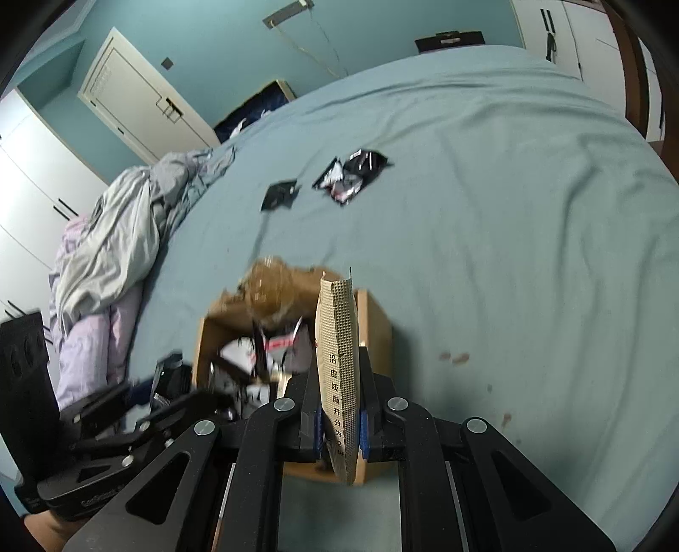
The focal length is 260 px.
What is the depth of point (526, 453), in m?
0.132
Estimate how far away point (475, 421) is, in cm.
6.8
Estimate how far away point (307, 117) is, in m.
0.605
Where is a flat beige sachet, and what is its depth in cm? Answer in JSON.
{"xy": [338, 360], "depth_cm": 7.3}
